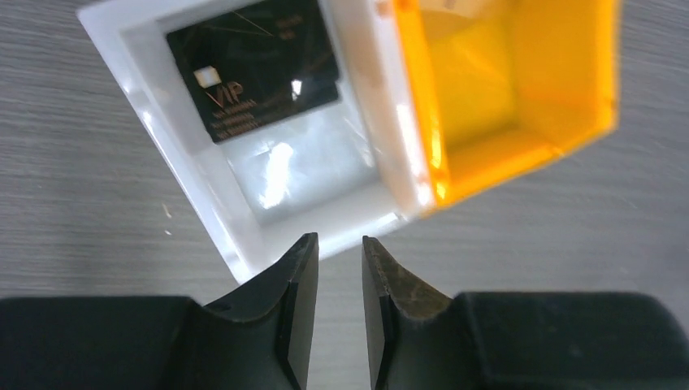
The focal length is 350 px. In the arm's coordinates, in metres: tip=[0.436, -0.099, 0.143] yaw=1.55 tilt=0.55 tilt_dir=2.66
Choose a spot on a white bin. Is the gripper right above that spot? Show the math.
White bin: pixel (219, 219)
Going straight down, the gripper lands at: (296, 163)
Offset right in the picture ≈ -0.050 m
Offset up in the picture ≈ -0.004 m
Picture right, in the arm's axes = (cos(yaw), sin(yaw)) = (cos(1.55), sin(1.55)) = (0.021, 1.000)
Picture up, in the arm's axes = (-sin(yaw), cos(yaw)) = (-1.000, 0.021)
Move = offset right × picture right + offset up × picture up = -0.050 × (0.021, 1.000) + (-0.004) × (-1.000, 0.021) = (0.003, -0.050) m
Target = tip + move = (0.436, -0.099) + (0.003, -0.050) = (0.439, -0.149) m
Distance to move = √(0.003² + (-0.050)²) = 0.050 m
Lined up (within 0.02 m)? 0.050 ≥ 0.02, so no
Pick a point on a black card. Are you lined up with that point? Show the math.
Black card: pixel (252, 69)
Going straight down, the gripper lands at: (296, 163)
Offset right in the picture ≈ -0.026 m
Offset up in the picture ≈ 0.065 m
Picture right, in the arm's axes = (cos(yaw), sin(yaw)) = (cos(1.55), sin(1.55)) = (0.021, 1.000)
Picture up, in the arm's axes = (-sin(yaw), cos(yaw)) = (-1.000, 0.021)
Move = offset right × picture right + offset up × picture up = -0.026 × (0.021, 1.000) + 0.065 × (-1.000, 0.021) = (-0.066, -0.025) m
Target = tip + move = (0.436, -0.099) + (-0.066, -0.025) = (0.370, -0.124) m
Distance to move = √((-0.066)² + (-0.025)²) = 0.071 m
Lined up (within 0.02 m)? 0.071 ≥ 0.02, so no
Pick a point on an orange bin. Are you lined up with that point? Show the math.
Orange bin: pixel (520, 154)
Going straight down, the gripper lands at: (296, 163)
Offset right in the picture ≈ 0.156 m
Offset up in the picture ≈ 0.007 m
Picture right, in the arm's axes = (cos(yaw), sin(yaw)) = (cos(1.55), sin(1.55)) = (0.021, 1.000)
Picture up, in the arm's axes = (-sin(yaw), cos(yaw)) = (-1.000, 0.021)
Move = offset right × picture right + offset up × picture up = 0.156 × (0.021, 1.000) + 0.007 × (-1.000, 0.021) = (-0.004, 0.156) m
Target = tip + move = (0.436, -0.099) + (-0.004, 0.156) = (0.432, 0.057) m
Distance to move = √((-0.004)² + 0.156²) = 0.156 m
Lined up (within 0.02 m)? 0.156 ≥ 0.02, so no
